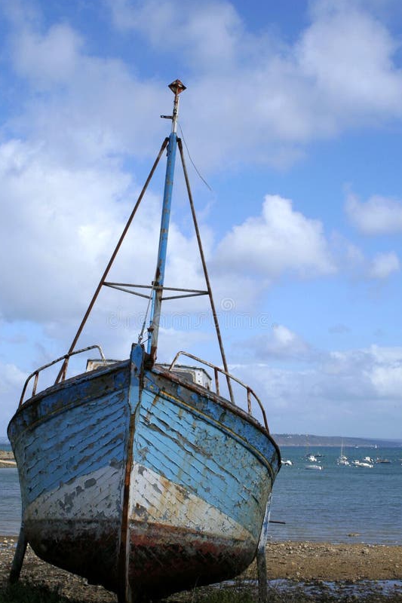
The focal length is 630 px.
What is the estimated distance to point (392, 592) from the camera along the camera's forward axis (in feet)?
36.1

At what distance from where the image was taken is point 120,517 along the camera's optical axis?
22.6ft

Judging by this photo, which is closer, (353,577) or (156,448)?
(156,448)

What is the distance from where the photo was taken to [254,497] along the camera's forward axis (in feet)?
27.5

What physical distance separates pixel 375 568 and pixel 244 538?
6.99 metres

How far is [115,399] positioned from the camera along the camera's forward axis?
23.7ft

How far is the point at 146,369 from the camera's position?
7205 mm

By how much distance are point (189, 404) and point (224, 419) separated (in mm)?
581

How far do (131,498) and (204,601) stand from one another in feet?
7.40

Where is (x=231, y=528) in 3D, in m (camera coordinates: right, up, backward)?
(0.38, -2.86, -7.83)

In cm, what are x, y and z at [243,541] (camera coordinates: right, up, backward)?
(56, -316, -815)

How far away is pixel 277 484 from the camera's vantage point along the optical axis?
4846cm

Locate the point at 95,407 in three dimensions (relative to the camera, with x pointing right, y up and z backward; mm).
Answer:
(-1251, -1258, -7364)

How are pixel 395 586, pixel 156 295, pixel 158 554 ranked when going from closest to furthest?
pixel 158 554 → pixel 156 295 → pixel 395 586

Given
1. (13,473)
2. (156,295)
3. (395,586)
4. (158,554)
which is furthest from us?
(13,473)

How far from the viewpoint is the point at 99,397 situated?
24.1ft

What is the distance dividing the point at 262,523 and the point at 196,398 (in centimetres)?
286

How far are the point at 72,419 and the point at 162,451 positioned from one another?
1.21 metres

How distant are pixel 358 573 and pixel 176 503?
25.1ft

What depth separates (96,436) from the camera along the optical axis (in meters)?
7.28

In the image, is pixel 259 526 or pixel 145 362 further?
pixel 259 526

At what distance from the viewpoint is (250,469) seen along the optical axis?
8.20 meters
